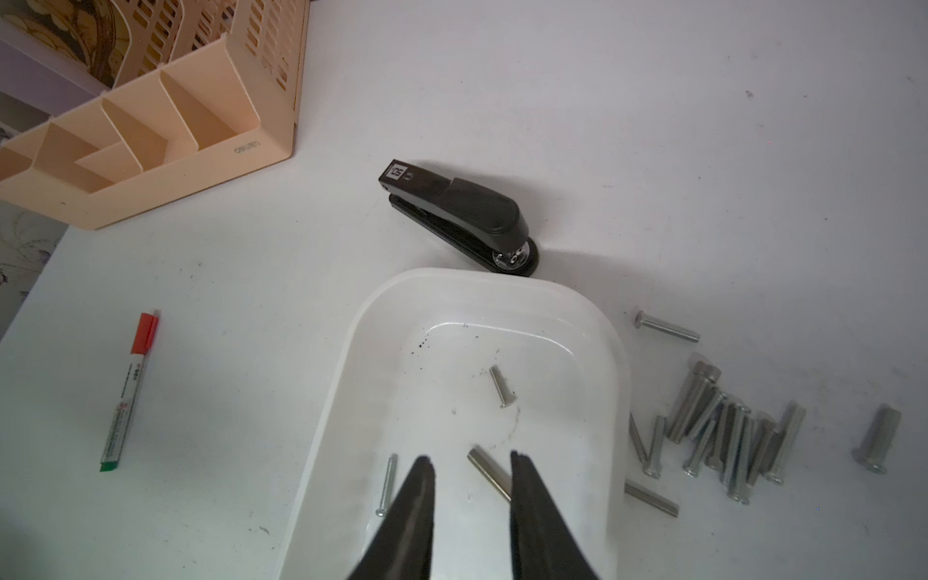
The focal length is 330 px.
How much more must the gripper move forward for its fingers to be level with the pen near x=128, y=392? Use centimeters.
17.9 centimeters.
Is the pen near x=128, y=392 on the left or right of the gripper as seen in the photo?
Left.
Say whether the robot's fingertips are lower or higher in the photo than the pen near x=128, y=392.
Lower.
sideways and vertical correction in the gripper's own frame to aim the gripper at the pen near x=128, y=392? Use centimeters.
Left: 33.4 centimeters and down: 14.1 centimeters.
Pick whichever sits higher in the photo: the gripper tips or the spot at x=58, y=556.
The gripper tips.
